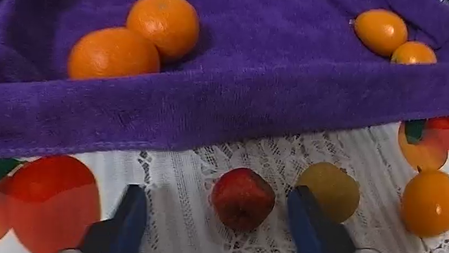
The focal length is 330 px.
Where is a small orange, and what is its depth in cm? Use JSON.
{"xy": [431, 202], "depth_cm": 12.4}
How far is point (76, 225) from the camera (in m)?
0.12
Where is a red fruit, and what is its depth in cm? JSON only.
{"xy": [243, 202], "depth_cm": 12.1}
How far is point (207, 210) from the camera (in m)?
0.14
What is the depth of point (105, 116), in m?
0.13
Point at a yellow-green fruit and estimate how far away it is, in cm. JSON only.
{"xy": [334, 186], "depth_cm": 12.6}
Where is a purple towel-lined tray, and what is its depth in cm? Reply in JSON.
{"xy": [223, 106], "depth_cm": 14.2}
